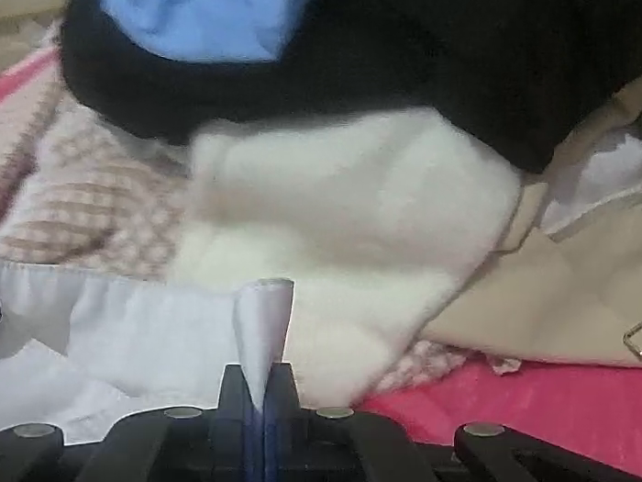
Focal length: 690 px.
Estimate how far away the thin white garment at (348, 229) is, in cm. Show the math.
True span: about 11.3 cm
Opposite edges: (233, 126), (438, 310)
Span in the image = sqrt((438 - 233)^2 + (310 - 126)^2) = 275 px
Depth = focal length * true span / span in the image = 690 * 11.3 / 275 = 28.4 cm
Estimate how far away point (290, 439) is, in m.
0.097
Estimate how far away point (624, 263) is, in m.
0.259
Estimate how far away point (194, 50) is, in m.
0.268
